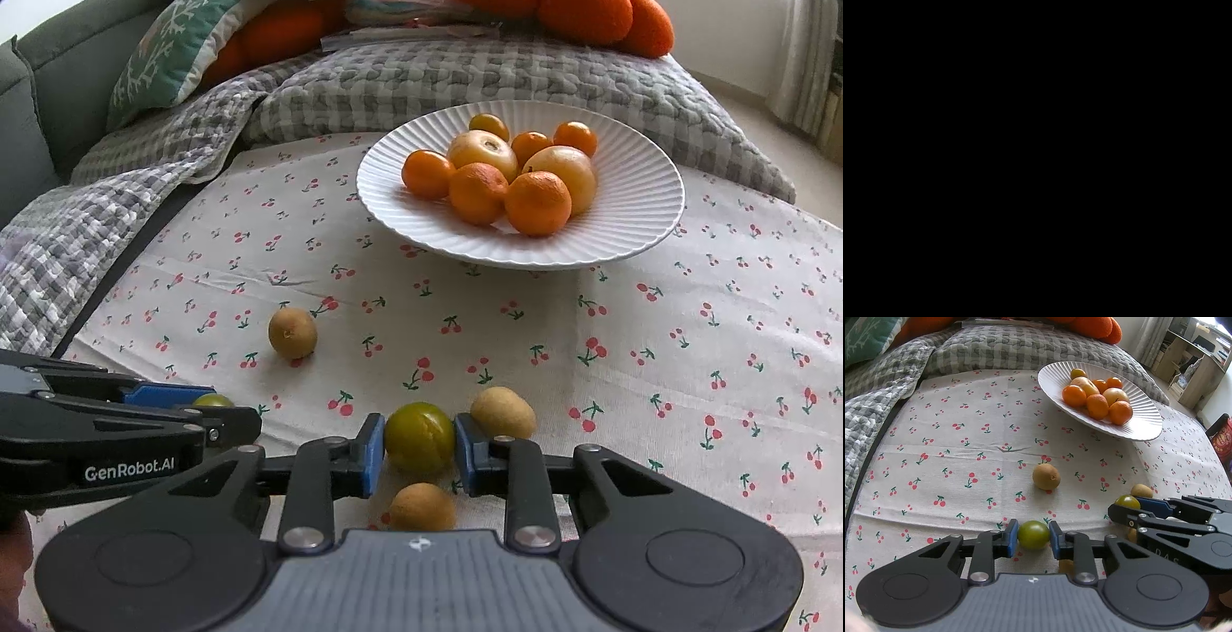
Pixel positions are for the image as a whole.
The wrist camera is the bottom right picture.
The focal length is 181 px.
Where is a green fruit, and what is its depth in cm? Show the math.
Pixel: (1034, 536)
Endpoints: (1032, 550), (1035, 520)
Size in the image = sqrt((1035 - 1032)^2 + (550 - 520)^2) = 30 px
Actual size ≈ 2.5 cm
Distance = focal length * actual size / size in the image = 181 * 2.5 / 30 = 15.1 cm
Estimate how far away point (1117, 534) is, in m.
0.175
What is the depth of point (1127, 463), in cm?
22.7
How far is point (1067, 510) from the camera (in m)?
0.184
